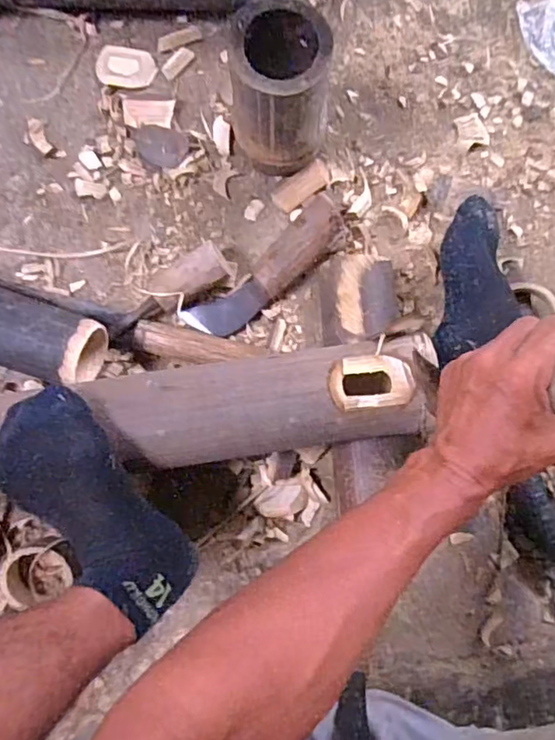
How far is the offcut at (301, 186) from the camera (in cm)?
63.5
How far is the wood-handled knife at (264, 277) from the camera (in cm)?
60.6
